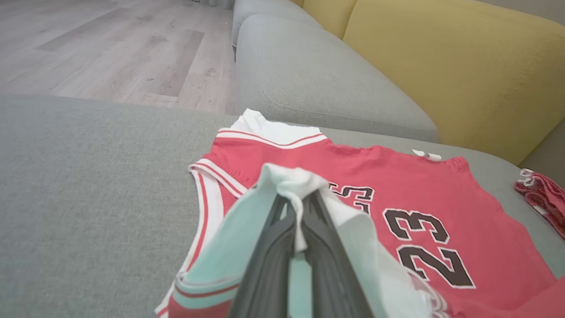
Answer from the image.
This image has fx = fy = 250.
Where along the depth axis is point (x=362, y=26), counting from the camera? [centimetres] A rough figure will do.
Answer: around 132 cm
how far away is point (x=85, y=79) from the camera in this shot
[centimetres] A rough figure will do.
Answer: around 113 cm
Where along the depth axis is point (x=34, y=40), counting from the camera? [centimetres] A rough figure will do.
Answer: around 132 cm
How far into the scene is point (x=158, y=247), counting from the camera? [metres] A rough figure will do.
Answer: around 0.20 m
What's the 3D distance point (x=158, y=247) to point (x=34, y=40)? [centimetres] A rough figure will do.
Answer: around 179 cm
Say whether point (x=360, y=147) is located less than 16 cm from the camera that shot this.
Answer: no
